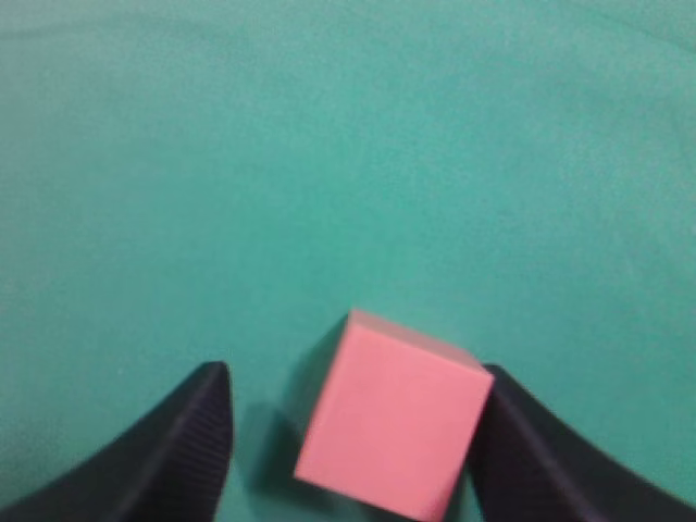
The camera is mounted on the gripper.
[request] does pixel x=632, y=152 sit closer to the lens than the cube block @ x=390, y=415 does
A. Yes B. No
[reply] B. No
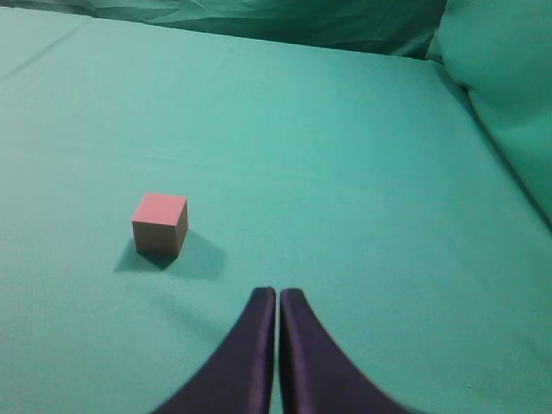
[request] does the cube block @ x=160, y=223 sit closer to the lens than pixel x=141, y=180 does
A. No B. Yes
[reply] B. Yes
